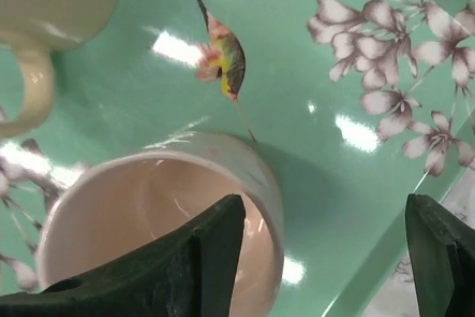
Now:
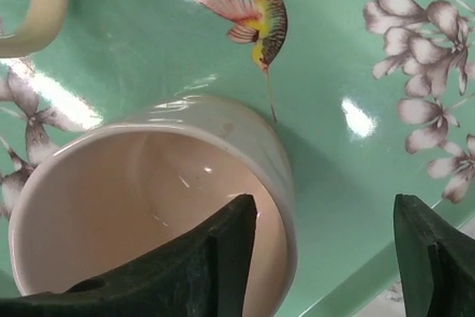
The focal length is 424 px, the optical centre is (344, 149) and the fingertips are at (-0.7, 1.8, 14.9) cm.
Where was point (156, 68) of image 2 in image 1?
[141, 121]
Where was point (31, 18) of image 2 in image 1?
[28, 103]
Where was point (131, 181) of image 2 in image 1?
[142, 221]
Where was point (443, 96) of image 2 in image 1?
[399, 82]
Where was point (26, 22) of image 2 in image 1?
[24, 107]
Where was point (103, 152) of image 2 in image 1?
[106, 194]
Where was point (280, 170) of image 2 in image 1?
[261, 180]
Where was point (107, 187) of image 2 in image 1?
[117, 227]
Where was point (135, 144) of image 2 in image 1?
[138, 186]
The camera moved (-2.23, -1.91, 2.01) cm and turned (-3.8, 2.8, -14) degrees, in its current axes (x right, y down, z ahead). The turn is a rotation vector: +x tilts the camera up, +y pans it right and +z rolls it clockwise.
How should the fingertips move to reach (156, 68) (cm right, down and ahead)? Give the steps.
In image 1: (141, 121)
Lens distortion: small
Corrected for the turn = (141, 121) rotated by (3.8, -2.8, 14) degrees = (130, 39)
Disparity in y = 39 - 68 = -29 px
Pixels from centre = 39 - 149 = -110 px
Depth = (focal length · move down - pixels from centre · move ahead) / disparity = (424 · (-1.91) - (-110) · 2.01) / (-29) = (-809.84 - (-221.1)) / (-29) = -588.74 / (-29) = 20.3 cm
Right of the camera = (x - centre x) · depth / focal length = (156 - 344) · 20.3 / 424 = -9.0 cm
Down from the camera = (y - centre y) · depth / focal length = (68 - 149) · 20.3 / 424 = -3.9 cm
From the fingertips = (right, down, depth) - fingertips = (-9.0, -3.9, 20.3) - (-0.7, 1.8, 14.9) = (-8.3, -5.7, 5.4) cm
Would closing now pinch that exact spot? no
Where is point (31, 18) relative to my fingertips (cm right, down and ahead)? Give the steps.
In image 1: (28, 103)
Lens distortion: small
Corrected for the turn = (28, 103) rotated by (3.8, -2.8, 14) degrees = (15, -10)
Disparity in y = -10 - 18 = -28 px
Pixels from centre = -10 - 149 = -159 px
Depth = (focal length · move down - pixels from centre · move ahead) / disparity = (424 · (-1.91) - (-159) · 2.01) / (-28) = (-809.84 - (-319.59)) / (-28) = -490.25 / (-28) = 17.5 cm
Right of the camera ≈ -13.1 cm
Down from the camera ≈ -5.5 cm
From the fingertips = (right, down, depth) - fingertips = (-13.1, -5.5, 17.5) - (-0.7, 1.8, 14.9) = (-12.4, -7.3, 2.6) cm
Would closing now pinch that exact spot? no
